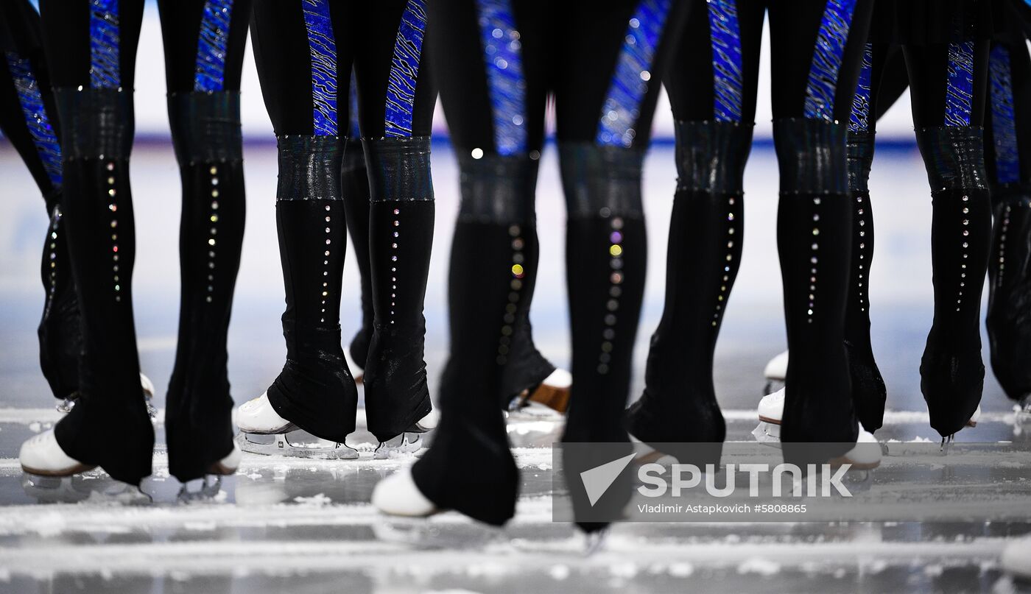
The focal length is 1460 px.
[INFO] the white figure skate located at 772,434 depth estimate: 2.3 m
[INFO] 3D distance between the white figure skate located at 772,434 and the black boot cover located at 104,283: 1.1 m
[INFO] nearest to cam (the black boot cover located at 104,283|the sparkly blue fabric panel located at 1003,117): The black boot cover
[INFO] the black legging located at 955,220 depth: 2.3 m
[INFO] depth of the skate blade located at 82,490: 2.0 m
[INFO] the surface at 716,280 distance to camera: 2.0 m
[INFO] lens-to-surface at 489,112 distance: 1.7 m
